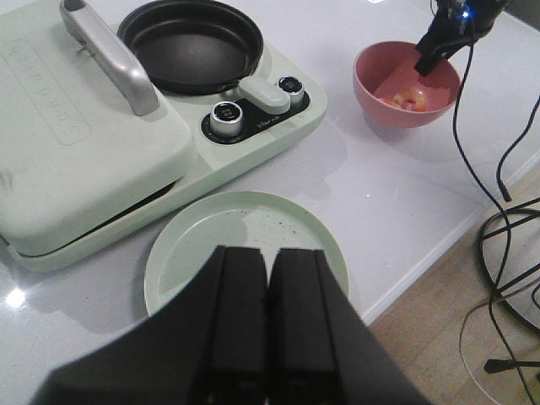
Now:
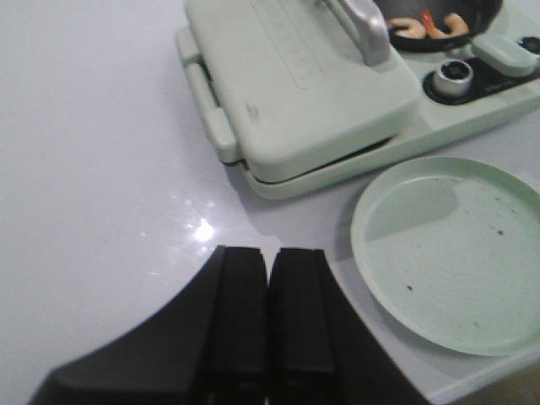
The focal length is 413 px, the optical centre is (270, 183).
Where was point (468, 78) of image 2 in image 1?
[239, 118]
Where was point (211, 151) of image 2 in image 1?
out of view
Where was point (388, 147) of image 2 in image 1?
[172, 192]
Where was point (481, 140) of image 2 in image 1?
[264, 171]
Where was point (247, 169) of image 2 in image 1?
[8, 244]
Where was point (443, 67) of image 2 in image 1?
[216, 109]
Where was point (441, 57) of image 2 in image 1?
[216, 99]
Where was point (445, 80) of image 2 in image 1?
[219, 122]
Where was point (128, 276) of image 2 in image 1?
out of view
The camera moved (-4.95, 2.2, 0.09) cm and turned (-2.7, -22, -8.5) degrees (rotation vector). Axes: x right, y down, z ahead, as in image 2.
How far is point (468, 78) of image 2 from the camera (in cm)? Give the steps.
Match in image 1: (239, 118)
Lens distortion: small
Without the rotation = (239, 118) rotated by (2.7, 22, 8.5) degrees = (414, 102)
Disparity in x = 414 - 468 = -54 px
Pixels from centre = 414 - 270 = 144 px
Depth = (focal length · move right - pixels from centre · move ahead) / disparity = (413 · (-4.95) - 144 · 0.09) / (-54) = (-2044.35 - 12.96) / (-54) = -2057.31 / (-54) = 38.1 cm
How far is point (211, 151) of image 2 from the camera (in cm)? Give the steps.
Match in image 1: out of view, so can't triangulate
Depth ≈ 47.8 cm
